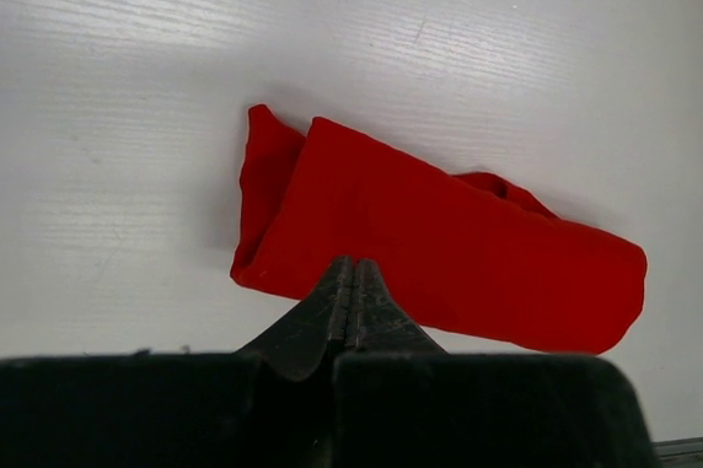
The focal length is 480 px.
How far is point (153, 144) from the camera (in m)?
0.245
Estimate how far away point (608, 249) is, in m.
0.290
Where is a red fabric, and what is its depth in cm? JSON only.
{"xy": [476, 258], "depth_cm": 26.0}
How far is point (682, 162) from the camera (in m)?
0.345
